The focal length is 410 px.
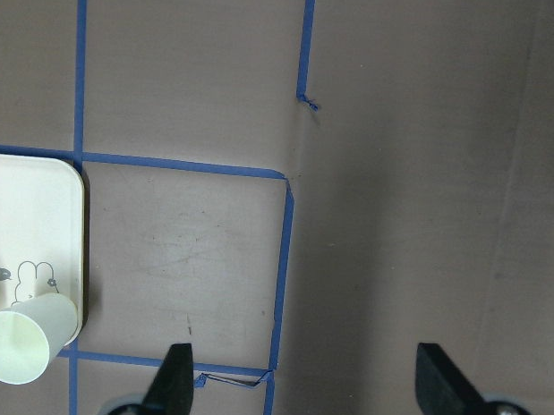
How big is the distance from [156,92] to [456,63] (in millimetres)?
324

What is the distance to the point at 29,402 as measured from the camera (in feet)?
1.67

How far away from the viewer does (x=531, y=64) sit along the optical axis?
44.0 cm

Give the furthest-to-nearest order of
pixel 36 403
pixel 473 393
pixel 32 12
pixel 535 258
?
1. pixel 36 403
2. pixel 535 258
3. pixel 32 12
4. pixel 473 393

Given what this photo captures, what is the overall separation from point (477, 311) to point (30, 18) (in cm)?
59.3

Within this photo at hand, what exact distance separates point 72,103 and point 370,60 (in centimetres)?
32.5

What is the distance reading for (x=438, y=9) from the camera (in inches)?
17.04

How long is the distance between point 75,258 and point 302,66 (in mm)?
335

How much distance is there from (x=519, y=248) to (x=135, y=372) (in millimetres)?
472

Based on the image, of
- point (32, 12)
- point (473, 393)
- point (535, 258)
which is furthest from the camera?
point (535, 258)

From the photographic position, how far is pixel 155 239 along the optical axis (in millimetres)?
476

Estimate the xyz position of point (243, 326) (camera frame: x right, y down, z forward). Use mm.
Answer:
(-39, 140, 489)

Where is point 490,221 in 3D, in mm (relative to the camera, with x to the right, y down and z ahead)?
(240, 16, 466)

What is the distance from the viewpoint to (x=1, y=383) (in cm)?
50.6

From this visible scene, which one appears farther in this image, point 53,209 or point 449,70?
point 53,209

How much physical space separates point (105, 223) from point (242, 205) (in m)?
0.16

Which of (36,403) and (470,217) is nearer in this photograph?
(470,217)

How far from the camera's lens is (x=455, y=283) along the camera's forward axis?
477 millimetres

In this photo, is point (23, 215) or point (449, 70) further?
point (23, 215)

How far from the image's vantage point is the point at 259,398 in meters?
0.50

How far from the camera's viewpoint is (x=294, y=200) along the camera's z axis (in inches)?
18.35

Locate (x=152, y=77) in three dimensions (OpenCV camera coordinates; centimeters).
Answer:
(-13.4, -14.1, 44.8)

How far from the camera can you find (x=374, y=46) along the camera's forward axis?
0.44 metres
